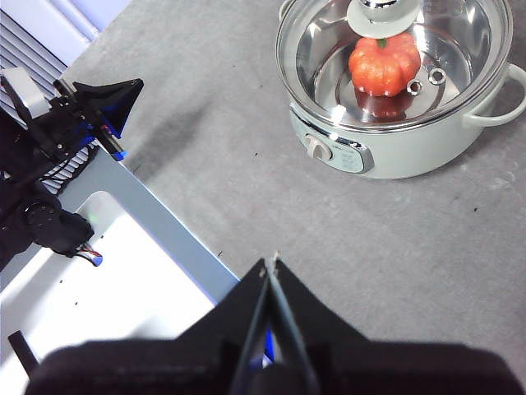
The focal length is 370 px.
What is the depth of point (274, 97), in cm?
58.8
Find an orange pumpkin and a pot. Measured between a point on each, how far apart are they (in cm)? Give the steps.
Orange pumpkin: pixel (382, 65), depth: about 43.1 cm
Pot: pixel (430, 127), depth: about 36.2 cm
Gap in the image plane: about 8.8 cm
Depth gap = 43.1 - 36.2 = 6.9 cm
Distance = sqrt(gap in the image plane^2 + depth gap^2) = sqrt(8.8^2 + 6.9^2) = 11.2 cm
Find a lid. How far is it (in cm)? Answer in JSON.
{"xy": [463, 49], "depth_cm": 45.5}
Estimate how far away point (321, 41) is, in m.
0.494
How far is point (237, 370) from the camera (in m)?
0.072
